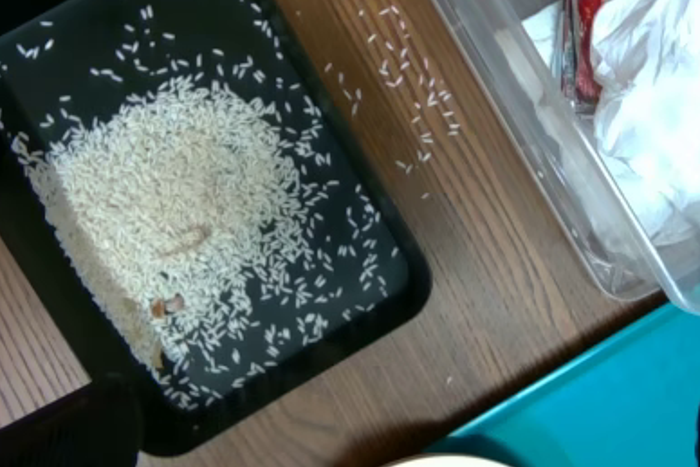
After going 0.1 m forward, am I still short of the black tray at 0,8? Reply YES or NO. YES
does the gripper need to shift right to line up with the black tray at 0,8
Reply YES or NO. NO
